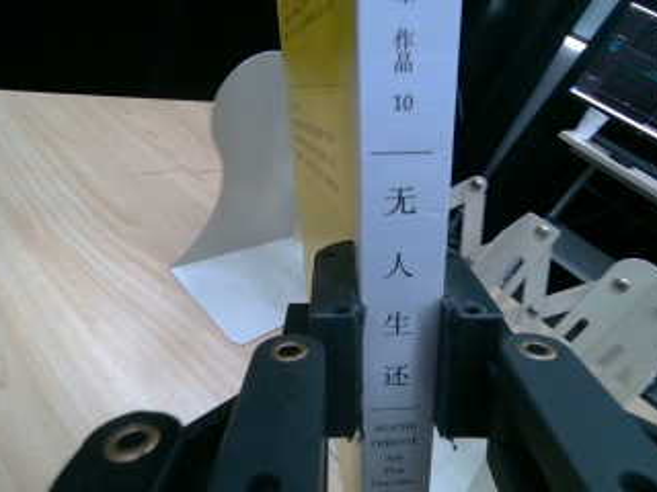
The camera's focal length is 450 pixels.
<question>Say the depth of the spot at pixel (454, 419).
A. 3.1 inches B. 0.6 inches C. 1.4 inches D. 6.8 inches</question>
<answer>A</answer>
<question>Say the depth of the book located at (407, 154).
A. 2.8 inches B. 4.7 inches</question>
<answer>A</answer>
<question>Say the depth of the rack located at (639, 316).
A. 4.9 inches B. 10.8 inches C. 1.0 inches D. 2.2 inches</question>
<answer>B</answer>
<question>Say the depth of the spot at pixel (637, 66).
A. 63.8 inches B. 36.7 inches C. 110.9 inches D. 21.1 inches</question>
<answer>A</answer>
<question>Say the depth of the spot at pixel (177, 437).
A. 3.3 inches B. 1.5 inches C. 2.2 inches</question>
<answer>C</answer>
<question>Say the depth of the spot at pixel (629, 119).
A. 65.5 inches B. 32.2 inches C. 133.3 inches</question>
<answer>A</answer>
